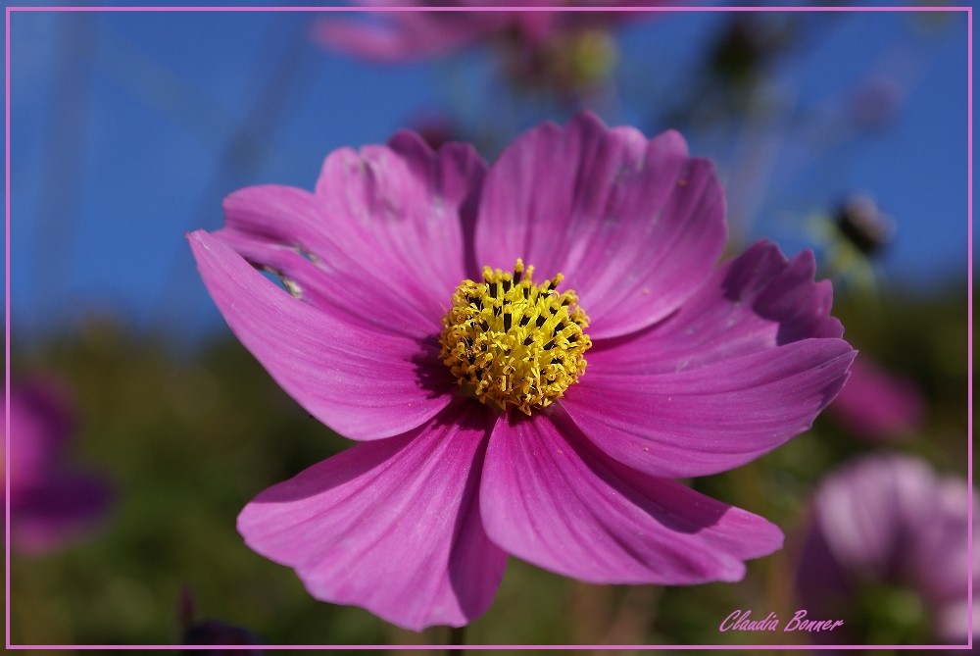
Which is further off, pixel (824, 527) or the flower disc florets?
That would be pixel (824, 527).
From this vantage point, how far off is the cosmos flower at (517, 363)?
It's about 167 mm away.
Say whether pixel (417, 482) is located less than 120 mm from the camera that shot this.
nope
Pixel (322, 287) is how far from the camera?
166 mm, roughly.
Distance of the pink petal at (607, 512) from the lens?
Approximately 152 mm.
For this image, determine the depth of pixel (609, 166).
I'd estimate 183 mm.
